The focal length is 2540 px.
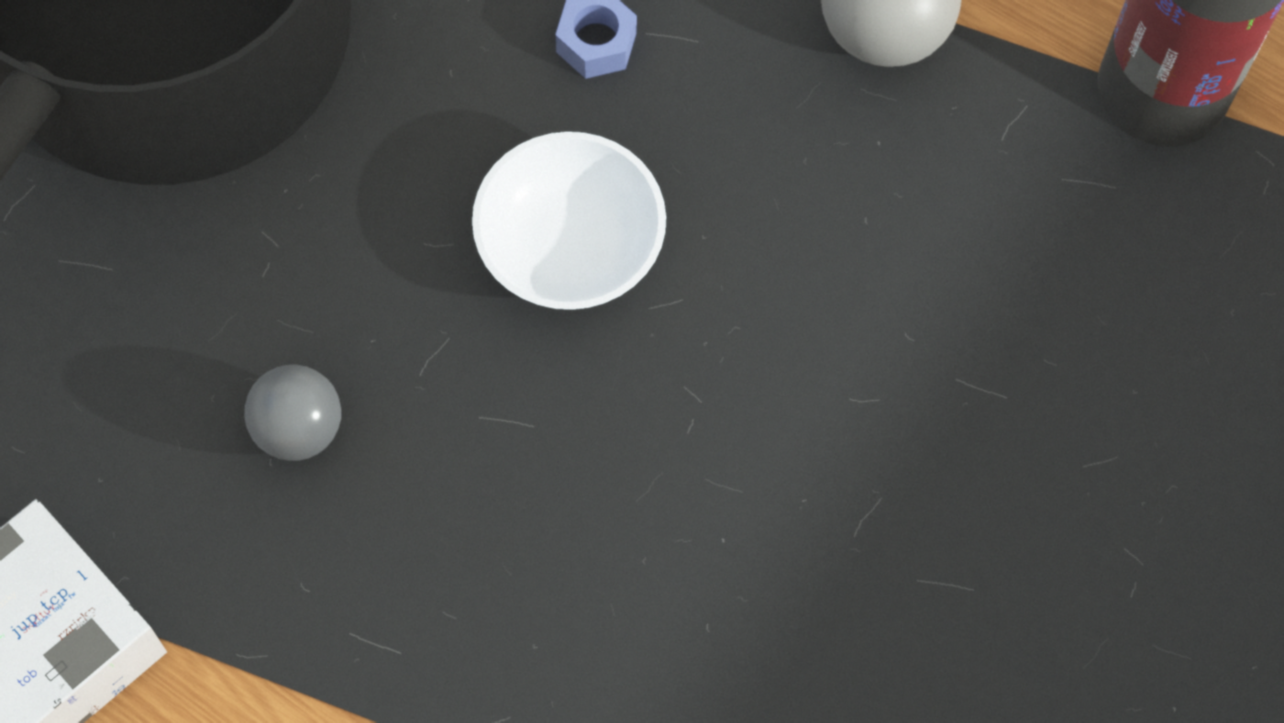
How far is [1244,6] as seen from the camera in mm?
1006

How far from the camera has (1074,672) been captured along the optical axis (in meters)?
1.040

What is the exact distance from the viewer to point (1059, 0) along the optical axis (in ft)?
3.780

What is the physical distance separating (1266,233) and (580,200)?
0.301 metres

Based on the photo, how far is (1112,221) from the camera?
111.2cm

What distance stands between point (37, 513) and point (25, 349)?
97 millimetres

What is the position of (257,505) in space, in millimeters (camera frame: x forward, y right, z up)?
(1061, -161, -60)

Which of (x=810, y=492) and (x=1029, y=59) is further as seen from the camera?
(x=1029, y=59)

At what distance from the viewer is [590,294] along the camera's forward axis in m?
1.086

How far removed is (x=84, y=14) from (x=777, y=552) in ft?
1.294

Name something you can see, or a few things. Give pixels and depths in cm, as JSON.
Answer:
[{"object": "ball", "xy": [293, 412], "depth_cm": 103.5}]

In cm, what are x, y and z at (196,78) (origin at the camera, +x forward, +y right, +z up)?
(102.6, -18.0, 11.4)

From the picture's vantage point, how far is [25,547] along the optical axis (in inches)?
39.82

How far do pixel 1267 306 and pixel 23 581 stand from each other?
0.536 m

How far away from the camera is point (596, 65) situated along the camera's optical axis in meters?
1.124

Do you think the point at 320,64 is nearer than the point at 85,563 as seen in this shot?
No

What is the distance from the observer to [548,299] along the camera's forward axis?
107.7 cm
